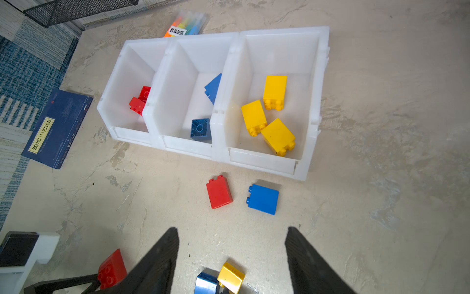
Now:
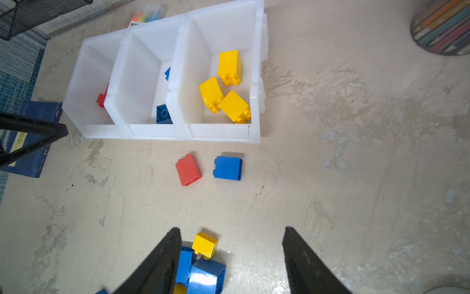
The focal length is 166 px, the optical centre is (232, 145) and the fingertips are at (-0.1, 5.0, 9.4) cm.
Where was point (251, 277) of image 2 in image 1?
out of view
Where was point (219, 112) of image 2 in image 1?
[258, 136]
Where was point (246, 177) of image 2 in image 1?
[282, 211]
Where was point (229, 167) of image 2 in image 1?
[265, 198]
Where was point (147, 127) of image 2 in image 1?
[183, 142]
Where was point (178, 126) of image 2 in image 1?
[217, 147]
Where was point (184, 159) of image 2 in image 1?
[216, 180]
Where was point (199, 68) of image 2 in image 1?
[243, 89]
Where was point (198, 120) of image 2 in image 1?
[235, 141]
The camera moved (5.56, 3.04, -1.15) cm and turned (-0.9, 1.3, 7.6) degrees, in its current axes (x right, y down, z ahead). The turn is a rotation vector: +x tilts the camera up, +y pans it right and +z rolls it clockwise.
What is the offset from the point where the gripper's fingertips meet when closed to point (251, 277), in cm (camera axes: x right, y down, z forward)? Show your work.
Same point in image 1: out of view, so can't triangulate
Estimated depth ~ 22.3 cm
Right of the camera ~ 2.6 cm
Down from the camera ~ 16.7 cm
Offset = (right, down, depth) - fingertips = (2.6, 16.7, 22.3) - (-0.1, 5.0, 9.4) = (2.7, 11.7, 12.9) cm
Between the fingers? no
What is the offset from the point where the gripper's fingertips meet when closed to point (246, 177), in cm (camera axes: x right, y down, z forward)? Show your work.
Same point in image 1: (282, 211)
Lens distortion: small
With the camera's turn undone = (282, 211) rotated by (0.9, -1.3, -7.6) degrees = (286, 201)
Parallax in x = 286 - 246 = 40 px
Pixels from centre = 286 - 232 = 54 px
Depth = (focal length * move right - pixels from centre * move ahead) / parallax = (166 * 5.56 - 54 * (-1.15)) / 40 = (922.96 - (-62.1)) / 40 = 985.06 / 40 = 24.6 cm
Right of the camera ~ 2.2 cm
Down from the camera ~ 4.4 cm
Offset = (right, down, depth) - fingertips = (2.2, 4.4, 24.6) - (-0.1, 5.0, 9.4) = (2.3, -0.6, 15.2) cm
Between the fingers? no
